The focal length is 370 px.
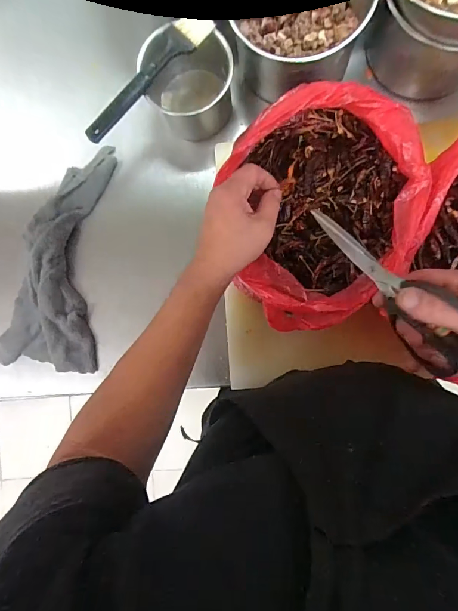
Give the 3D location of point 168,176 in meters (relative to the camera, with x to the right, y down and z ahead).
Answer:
(-0.091, -0.194, 0.556)

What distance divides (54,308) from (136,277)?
0.12m

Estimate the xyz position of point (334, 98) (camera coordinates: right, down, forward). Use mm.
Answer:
(112, -221, 394)

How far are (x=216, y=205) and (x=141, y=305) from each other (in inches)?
10.06

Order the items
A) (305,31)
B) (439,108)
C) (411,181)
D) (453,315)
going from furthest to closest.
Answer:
(439,108)
(305,31)
(411,181)
(453,315)

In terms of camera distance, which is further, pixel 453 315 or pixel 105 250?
pixel 105 250

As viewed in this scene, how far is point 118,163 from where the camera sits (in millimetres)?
556

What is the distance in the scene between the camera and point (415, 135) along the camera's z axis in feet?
1.27

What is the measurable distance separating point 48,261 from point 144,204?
0.16 metres

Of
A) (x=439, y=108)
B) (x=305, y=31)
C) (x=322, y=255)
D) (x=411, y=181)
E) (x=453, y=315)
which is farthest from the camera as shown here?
(x=439, y=108)

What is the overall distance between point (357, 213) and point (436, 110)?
0.29 metres

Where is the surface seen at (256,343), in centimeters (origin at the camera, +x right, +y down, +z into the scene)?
(3.7, 5.3, 50.9)

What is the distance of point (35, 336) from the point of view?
55.3 cm

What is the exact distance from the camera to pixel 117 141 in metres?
0.57

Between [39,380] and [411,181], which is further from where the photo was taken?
[39,380]

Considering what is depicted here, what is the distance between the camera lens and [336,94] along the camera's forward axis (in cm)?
39.3

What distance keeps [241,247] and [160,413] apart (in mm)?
190

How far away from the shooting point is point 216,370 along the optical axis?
532 millimetres

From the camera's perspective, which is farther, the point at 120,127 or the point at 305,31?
the point at 120,127

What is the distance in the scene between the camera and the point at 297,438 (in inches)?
12.80

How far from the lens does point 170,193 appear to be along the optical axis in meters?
0.56

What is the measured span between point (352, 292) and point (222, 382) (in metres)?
0.22

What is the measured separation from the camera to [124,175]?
55.5cm
